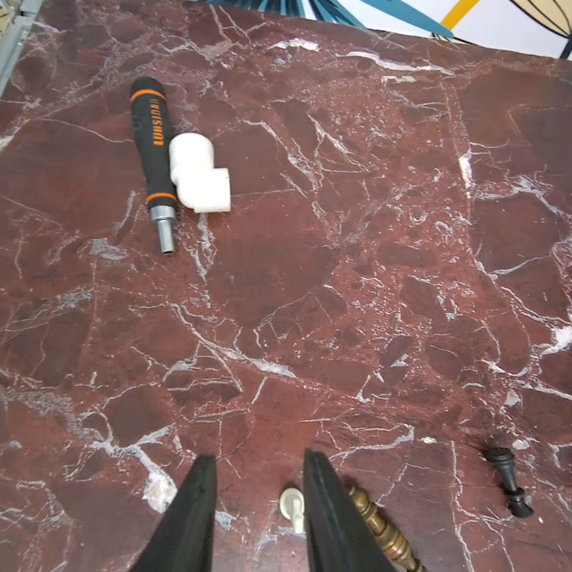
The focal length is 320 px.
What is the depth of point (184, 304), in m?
0.266
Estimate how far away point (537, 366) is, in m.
0.267
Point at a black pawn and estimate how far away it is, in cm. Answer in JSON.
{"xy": [500, 455], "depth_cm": 23.2}
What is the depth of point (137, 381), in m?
0.247
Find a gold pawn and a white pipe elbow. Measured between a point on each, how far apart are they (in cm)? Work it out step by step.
Gold pawn: pixel (389, 537), depth ~ 21.5 cm
White pipe elbow: pixel (201, 181), depth ~ 26.2 cm
Difference in the image plane ~ 27.3 cm
Depth difference = 26.2 - 21.5 = 4.7 cm
Straight-line distance = sqrt(difference in the image plane**2 + depth difference**2) = sqrt(27.3**2 + 4.7**2) = 27.7 cm
